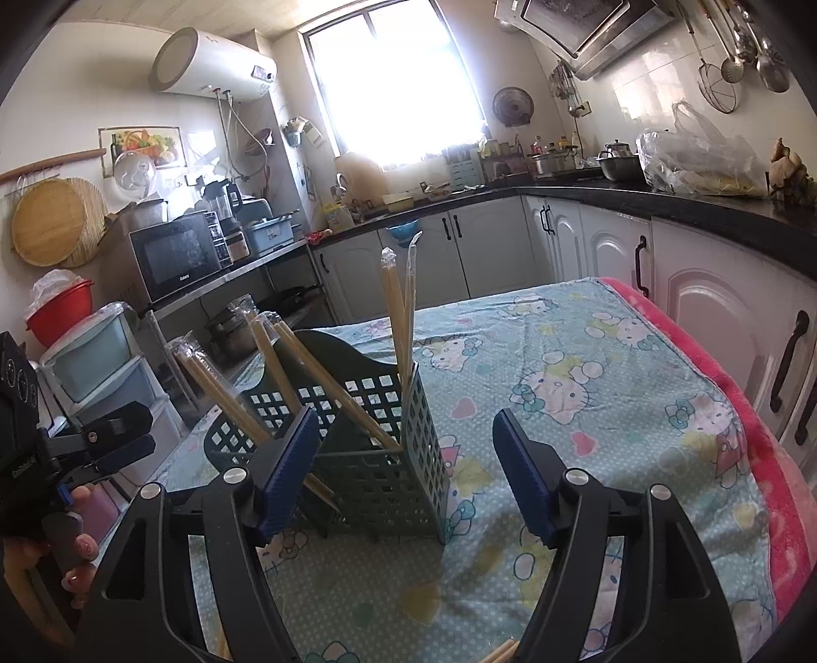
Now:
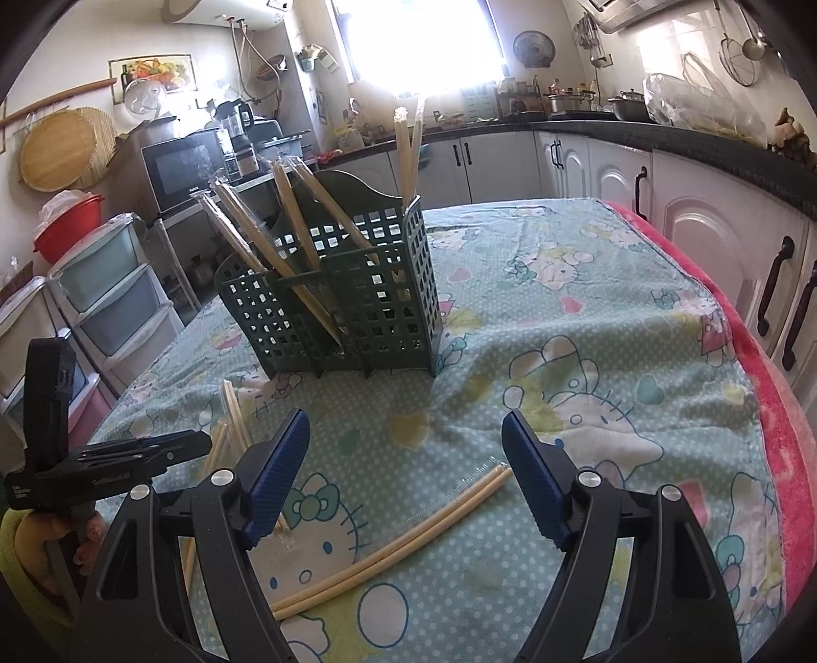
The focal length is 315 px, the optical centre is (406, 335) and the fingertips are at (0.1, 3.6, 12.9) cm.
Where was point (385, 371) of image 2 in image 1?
[393, 538]
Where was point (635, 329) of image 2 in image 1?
[650, 472]
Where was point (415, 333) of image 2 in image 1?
[419, 507]
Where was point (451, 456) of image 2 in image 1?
[464, 629]
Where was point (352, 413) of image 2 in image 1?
[363, 584]
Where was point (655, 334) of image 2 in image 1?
[670, 473]
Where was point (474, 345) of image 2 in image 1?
[483, 512]
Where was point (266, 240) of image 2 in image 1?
[247, 414]
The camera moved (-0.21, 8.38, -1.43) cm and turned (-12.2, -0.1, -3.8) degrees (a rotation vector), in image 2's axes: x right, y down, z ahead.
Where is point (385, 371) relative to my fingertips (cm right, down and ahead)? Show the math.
In image 1: (393, 538)
Lens distortion: too large to triangulate
Depth by eye ≈ 26.1 cm
Right of the camera = (x - centre x) · depth / focal length = (385 - 406) · 26.1 / 315 = -1.7 cm
Down from the camera = (y - centre y) · depth / focal length = (371 - 335) · 26.1 / 315 = 3.0 cm
Offset = (right, down, depth) - fingertips = (-1.7, 3.0, 26.1) - (0.1, 3.6, 12.9) = (-1.8, -0.6, 13.2) cm
If I closed now, would that point be between the fingertips? no
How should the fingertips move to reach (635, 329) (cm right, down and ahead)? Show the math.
In image 1: (650, 472)
Lens distortion: too large to triangulate
Depth by eye ≈ 20.4 cm
Right of the camera ≈ 18.6 cm
Down from the camera ≈ -0.5 cm
Offset = (right, down, depth) - fingertips = (18.6, -0.5, 20.4) - (0.1, 3.6, 12.9) = (18.5, -4.1, 7.5) cm
If I closed now, would that point be between the fingertips? no
